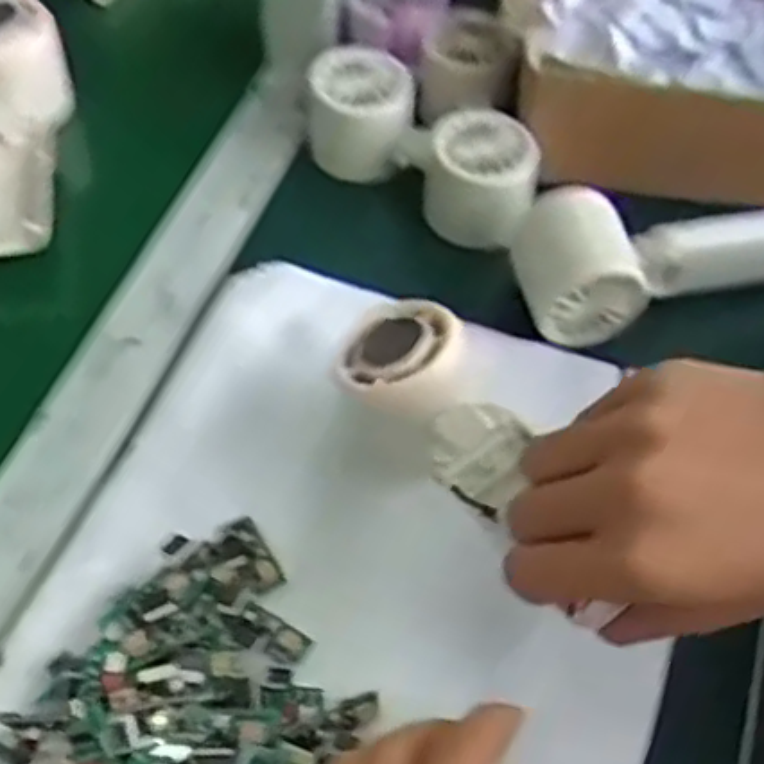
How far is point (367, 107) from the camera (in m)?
0.55
